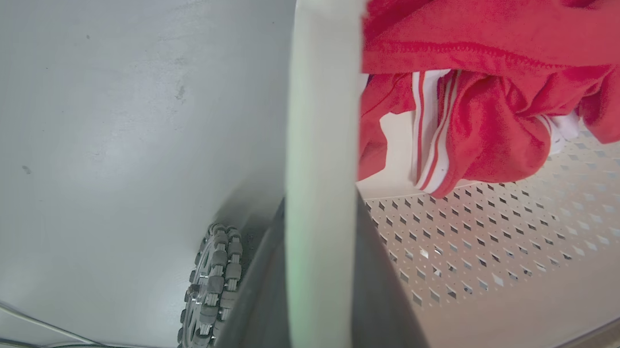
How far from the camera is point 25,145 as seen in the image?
14.25 inches

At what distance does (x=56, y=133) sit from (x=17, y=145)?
0.053m

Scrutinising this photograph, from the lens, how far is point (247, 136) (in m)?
0.410

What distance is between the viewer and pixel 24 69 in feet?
1.050

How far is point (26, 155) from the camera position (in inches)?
14.54

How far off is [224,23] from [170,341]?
0.640 meters

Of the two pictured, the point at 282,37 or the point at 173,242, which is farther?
the point at 173,242

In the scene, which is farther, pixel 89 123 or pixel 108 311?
pixel 108 311

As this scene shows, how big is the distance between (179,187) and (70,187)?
0.140 meters

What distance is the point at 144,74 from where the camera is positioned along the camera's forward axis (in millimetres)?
342

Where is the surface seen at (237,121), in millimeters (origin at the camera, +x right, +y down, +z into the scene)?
(-99, -73, 395)

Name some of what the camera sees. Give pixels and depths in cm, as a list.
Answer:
- floor (106, 101): 35.2 cm

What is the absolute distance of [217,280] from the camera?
358 mm

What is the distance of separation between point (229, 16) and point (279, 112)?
0.433 feet

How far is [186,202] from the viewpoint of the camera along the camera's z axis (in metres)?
0.452

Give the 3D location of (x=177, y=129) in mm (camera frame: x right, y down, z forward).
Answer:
(-177, -60, 386)

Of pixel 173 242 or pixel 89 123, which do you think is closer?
pixel 89 123

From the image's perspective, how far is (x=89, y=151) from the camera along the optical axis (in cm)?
38.1
